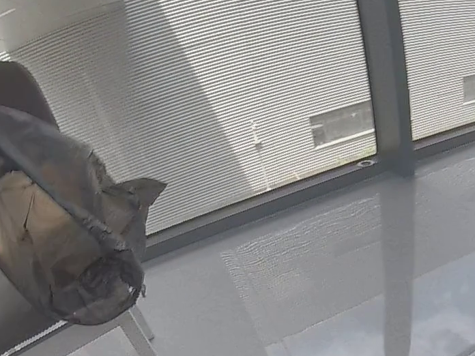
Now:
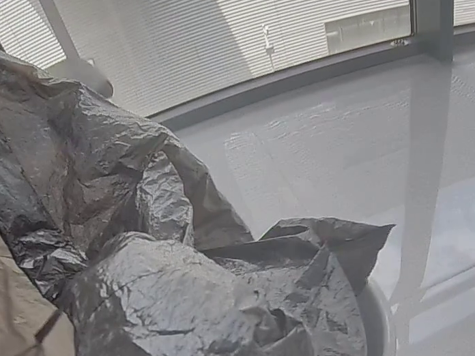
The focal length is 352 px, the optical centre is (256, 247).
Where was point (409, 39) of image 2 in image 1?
[374, 157]
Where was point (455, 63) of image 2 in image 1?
[418, 177]
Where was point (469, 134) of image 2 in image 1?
[425, 252]
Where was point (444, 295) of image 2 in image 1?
out of view
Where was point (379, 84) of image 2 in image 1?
[347, 205]
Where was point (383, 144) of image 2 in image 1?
[347, 267]
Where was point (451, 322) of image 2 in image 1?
out of view
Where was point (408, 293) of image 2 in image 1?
out of view
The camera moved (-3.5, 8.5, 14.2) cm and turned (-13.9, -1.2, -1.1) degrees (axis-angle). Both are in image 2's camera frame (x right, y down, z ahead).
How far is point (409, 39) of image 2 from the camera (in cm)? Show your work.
Same point in image 1: (374, 157)
Lens distortion: too large to triangulate
Depth: about 117.0 cm
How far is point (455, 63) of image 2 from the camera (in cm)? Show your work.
Same point in image 1: (418, 177)
Lens distortion: too large to triangulate
Depth: about 110.1 cm
